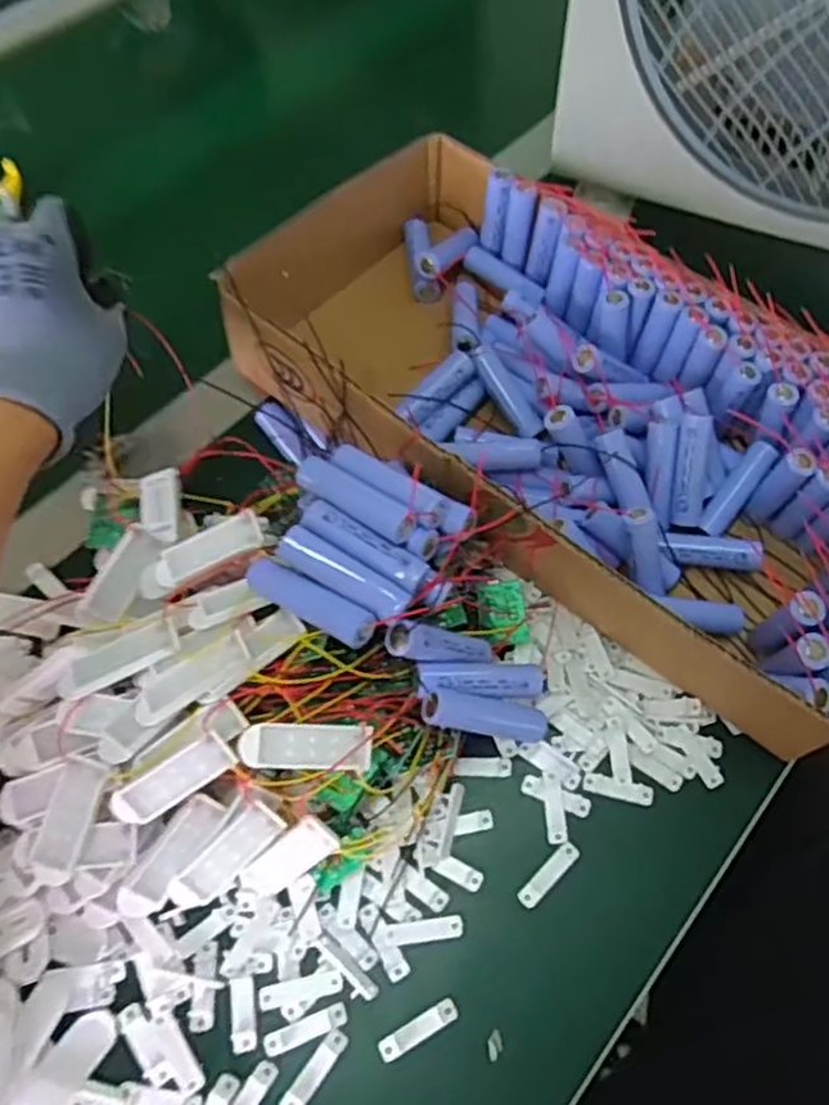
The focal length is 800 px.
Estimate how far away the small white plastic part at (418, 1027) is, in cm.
37.4
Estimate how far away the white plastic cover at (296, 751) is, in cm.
36.8
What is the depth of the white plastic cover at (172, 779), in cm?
37.0
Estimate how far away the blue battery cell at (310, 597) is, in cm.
38.2
